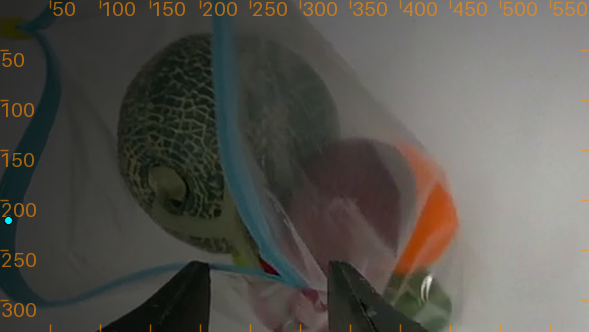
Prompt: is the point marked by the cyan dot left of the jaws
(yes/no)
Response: Yes.

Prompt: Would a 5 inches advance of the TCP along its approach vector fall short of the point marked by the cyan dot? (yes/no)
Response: Yes.

